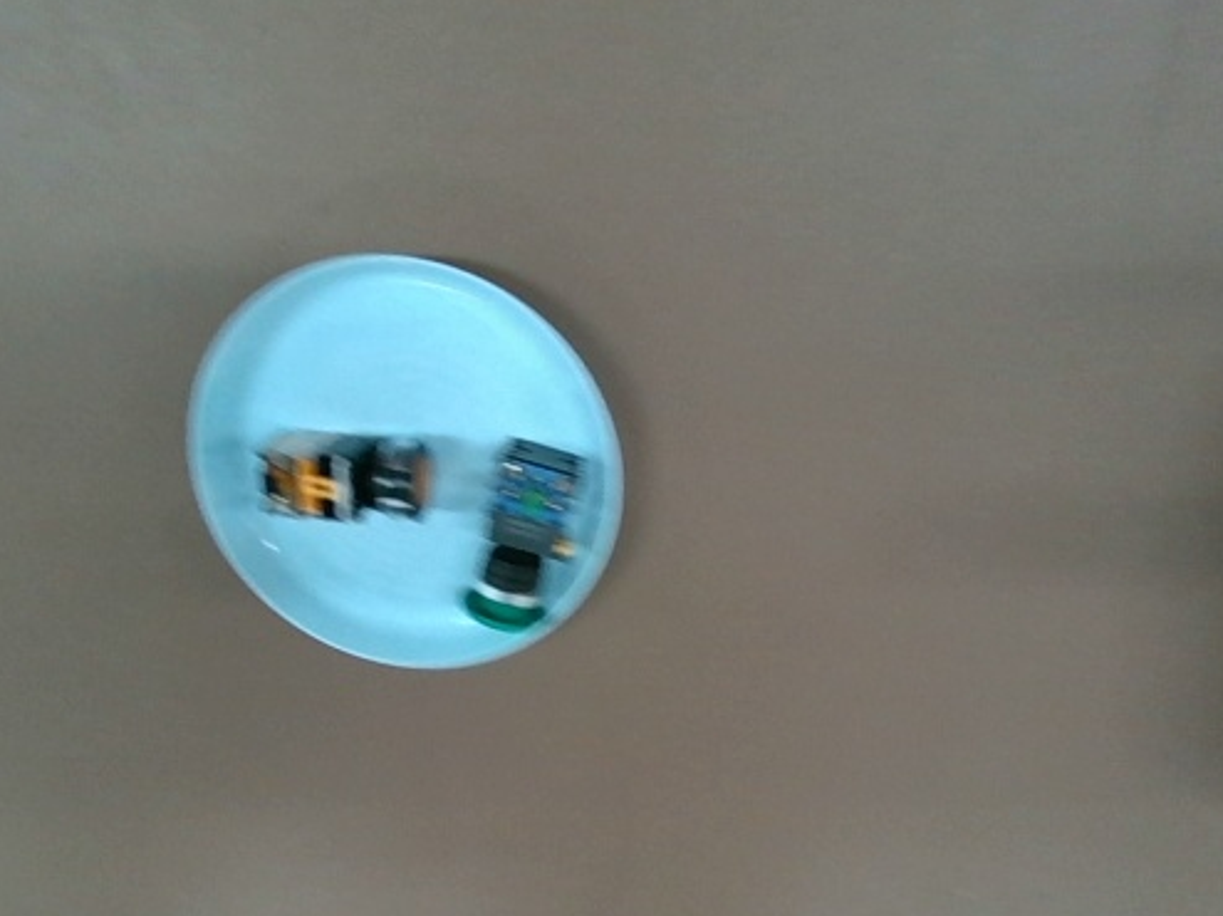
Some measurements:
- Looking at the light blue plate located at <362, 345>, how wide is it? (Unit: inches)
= 7.4
